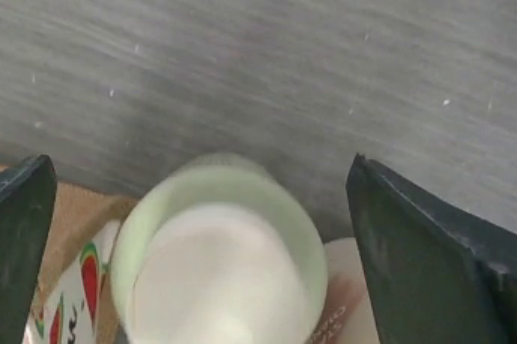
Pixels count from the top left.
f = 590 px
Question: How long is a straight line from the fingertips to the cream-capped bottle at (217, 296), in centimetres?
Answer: about 3.1 cm

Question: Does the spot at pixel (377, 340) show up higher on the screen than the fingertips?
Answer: no

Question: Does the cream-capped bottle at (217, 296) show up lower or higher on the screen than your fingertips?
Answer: lower

